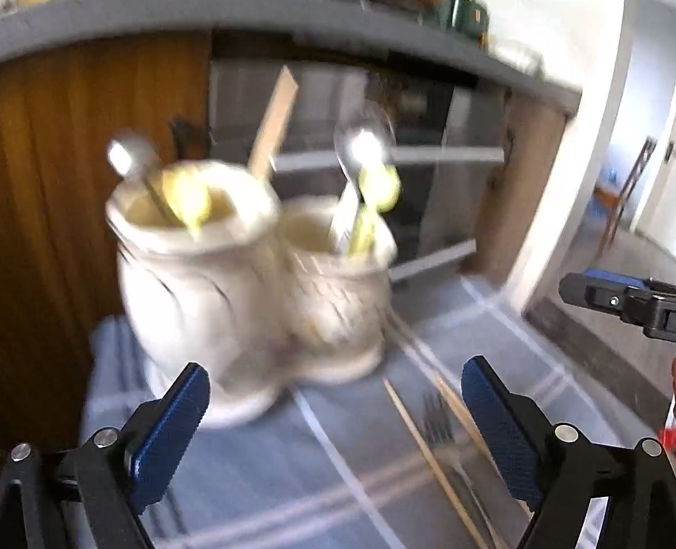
Prompt: The point at (216,455) vs the point at (493,423): is the first one farther from the camera?
Options: No | Yes
Response: Yes

Prompt: Which one's nearer, the point at (297,46) or the point at (583,327)?
Options: the point at (583,327) | the point at (297,46)
Response: the point at (297,46)

Prompt: From the camera's viewpoint, is the point at (381,15) closer in than the point at (336,475)?
Options: Yes | No
Response: No

Prompt: Camera distance of the point at (172,13)?
Options: 36 cm | 20 cm | 63 cm
Response: 20 cm

Prompt: If you stretched a string from the point at (583,327) straight to the point at (493,423), how long would it be?
Options: 76 cm | 149 cm
Response: 149 cm

Prompt: The point at (297,46) is how far from the point at (381,15)?
Options: 18 cm | 12 cm
Response: 12 cm

